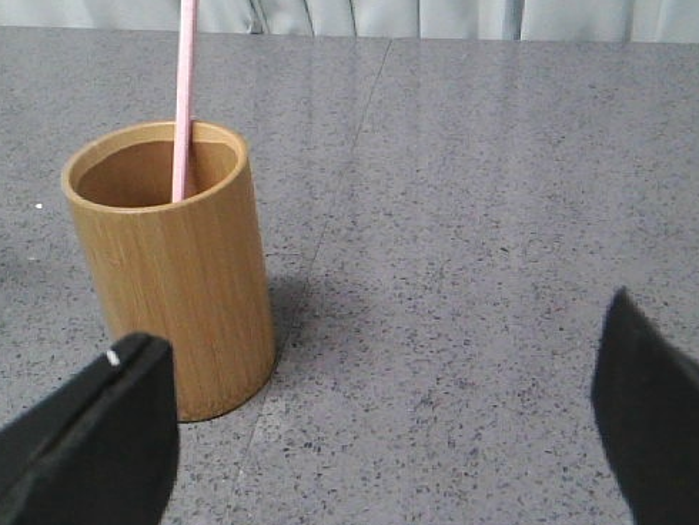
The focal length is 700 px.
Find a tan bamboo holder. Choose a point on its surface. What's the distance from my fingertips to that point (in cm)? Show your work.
Where the fingertips would meet: at (384, 378), depth ≈ 11.7 cm
Tan bamboo holder: at (179, 273), depth ≈ 30.6 cm
Ahead = object depth − fingertip depth = 30.6 − 11.7 = 18.9 cm
Right of the fingertips ≈ -8.4 cm
Down from the fingertips ≈ 0.6 cm
Total distance = √(ahead² + right² + down²) = √(18.9² + (-8.4)² + 0.6²) = 20.7 cm
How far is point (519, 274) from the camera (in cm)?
44.1
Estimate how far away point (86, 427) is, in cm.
8.6
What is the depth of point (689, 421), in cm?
8.5
